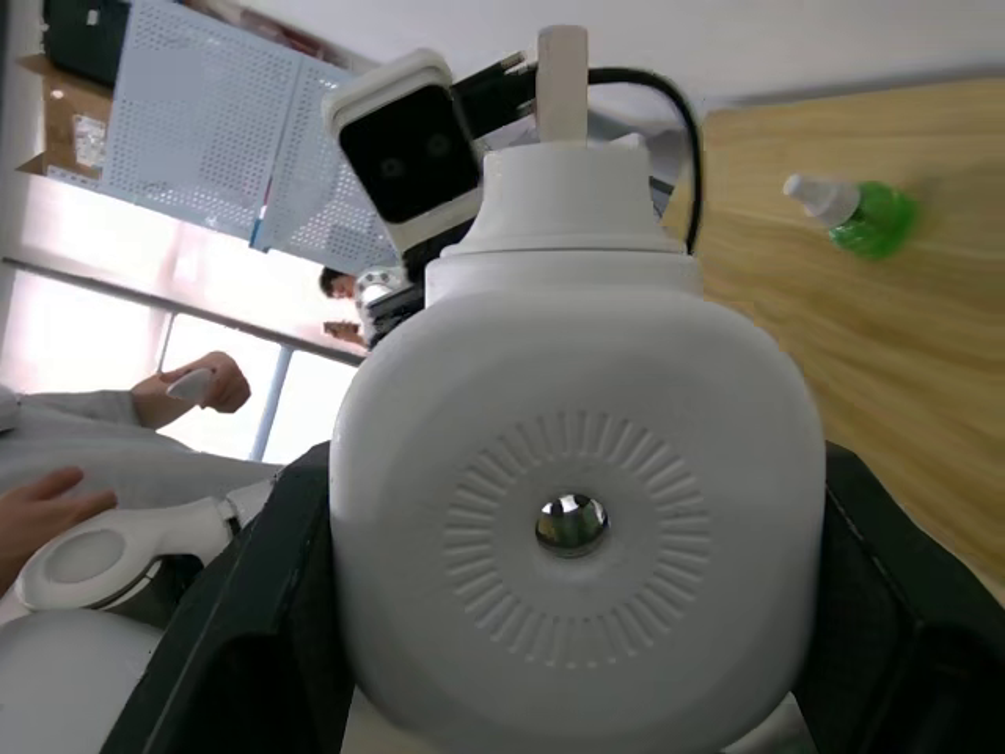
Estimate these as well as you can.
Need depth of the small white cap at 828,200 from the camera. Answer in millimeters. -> 355 millimeters
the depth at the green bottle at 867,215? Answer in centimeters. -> 36.1 centimeters
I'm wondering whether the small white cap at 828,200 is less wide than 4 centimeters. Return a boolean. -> true
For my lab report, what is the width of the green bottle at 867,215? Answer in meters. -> 0.035 meters
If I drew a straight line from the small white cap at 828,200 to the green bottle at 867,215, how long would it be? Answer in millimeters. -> 28 millimeters
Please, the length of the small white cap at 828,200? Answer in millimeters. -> 38 millimeters
